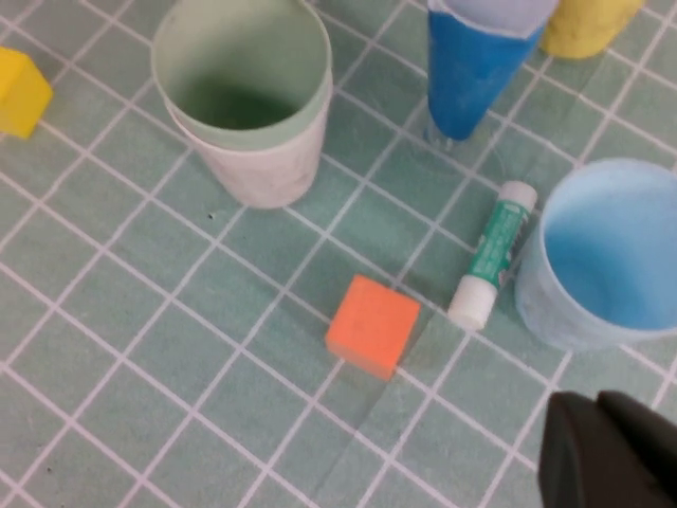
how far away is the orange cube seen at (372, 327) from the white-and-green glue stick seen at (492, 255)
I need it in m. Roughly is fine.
about 0.09 m
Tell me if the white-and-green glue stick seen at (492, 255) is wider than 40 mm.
no
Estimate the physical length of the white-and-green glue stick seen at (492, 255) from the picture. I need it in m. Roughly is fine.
about 0.09 m
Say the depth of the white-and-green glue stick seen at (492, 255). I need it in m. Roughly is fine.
about 0.37 m
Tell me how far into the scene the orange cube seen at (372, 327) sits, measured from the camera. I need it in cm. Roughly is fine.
about 32 cm
